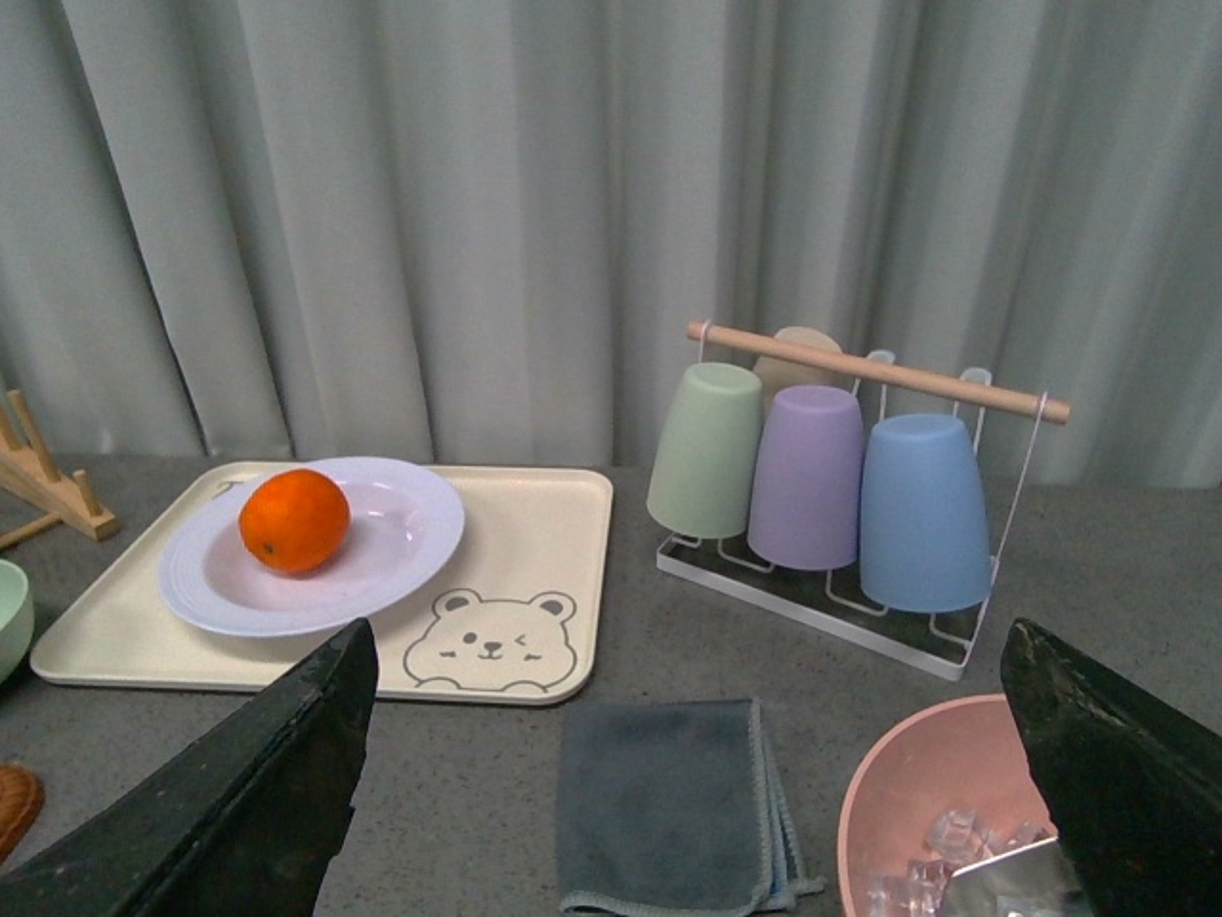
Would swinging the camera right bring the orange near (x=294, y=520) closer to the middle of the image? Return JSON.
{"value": "no"}
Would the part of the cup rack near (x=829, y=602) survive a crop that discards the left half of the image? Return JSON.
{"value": "yes"}
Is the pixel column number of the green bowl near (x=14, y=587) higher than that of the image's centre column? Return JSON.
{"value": "no"}
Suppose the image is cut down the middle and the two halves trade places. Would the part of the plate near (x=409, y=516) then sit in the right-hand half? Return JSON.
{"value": "yes"}
